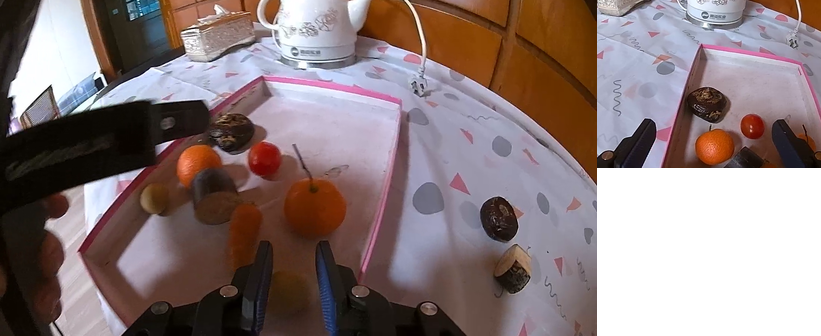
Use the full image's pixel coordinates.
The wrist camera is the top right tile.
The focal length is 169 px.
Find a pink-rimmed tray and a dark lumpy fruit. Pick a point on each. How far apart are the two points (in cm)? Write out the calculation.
Pink-rimmed tray: pixel (779, 83), depth ≈ 27.0 cm
Dark lumpy fruit: pixel (707, 105), depth ≈ 19.3 cm
Gap in the image plane ≈ 12.0 cm
Depth gap = 27.0 - 19.3 = 7.7 cm
Straight-line distance = sqrt(gap in the image plane^2 + depth gap^2) = sqrt(12.0^2 + 7.7^2) = 14.3 cm
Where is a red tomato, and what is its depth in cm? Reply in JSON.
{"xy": [752, 126], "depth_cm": 18.0}
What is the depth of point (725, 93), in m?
0.241
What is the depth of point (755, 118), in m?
0.186
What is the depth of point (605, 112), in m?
0.191
